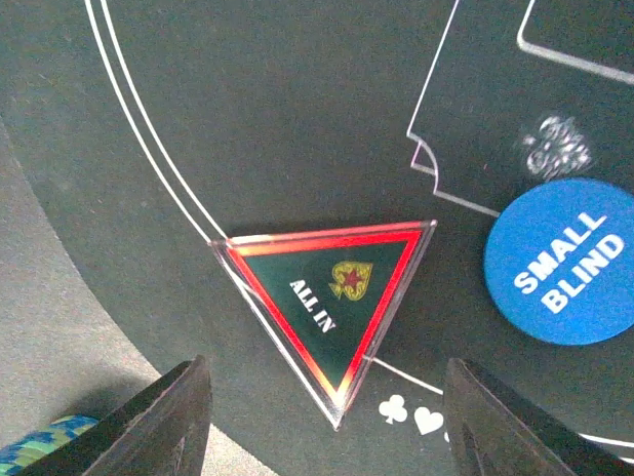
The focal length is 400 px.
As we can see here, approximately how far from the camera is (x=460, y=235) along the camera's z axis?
12.4cm

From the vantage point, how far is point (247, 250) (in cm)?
13.2

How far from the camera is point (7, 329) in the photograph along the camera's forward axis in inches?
5.82

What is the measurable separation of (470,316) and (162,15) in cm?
14.1

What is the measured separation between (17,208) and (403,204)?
0.454 feet

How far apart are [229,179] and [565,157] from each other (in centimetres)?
10.4

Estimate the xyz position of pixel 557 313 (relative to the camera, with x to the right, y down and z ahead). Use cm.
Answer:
(7.0, 2.2, 11.6)

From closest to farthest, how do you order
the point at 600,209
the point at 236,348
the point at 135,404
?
the point at 135,404 < the point at 600,209 < the point at 236,348

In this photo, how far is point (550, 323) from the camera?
0.382 feet

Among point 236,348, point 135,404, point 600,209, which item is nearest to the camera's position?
point 135,404

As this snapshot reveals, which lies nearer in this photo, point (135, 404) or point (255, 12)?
point (135, 404)

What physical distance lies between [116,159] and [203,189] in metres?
0.03

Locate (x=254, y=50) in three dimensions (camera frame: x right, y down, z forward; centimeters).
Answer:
(-2.0, -6.1, 13.1)

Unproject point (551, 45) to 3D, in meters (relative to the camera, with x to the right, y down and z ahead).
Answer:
(0.070, -0.057, 0.119)

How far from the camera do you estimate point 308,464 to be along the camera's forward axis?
13.2 centimetres

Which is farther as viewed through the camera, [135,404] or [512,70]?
[512,70]

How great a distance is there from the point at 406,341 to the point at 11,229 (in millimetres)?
147

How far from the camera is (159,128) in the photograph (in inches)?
5.35

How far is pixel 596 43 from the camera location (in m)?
0.12

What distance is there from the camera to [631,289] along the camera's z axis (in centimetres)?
11.3

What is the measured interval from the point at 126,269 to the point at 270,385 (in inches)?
2.51

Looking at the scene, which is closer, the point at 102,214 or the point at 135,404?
the point at 135,404

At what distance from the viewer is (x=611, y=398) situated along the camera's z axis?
0.12 m
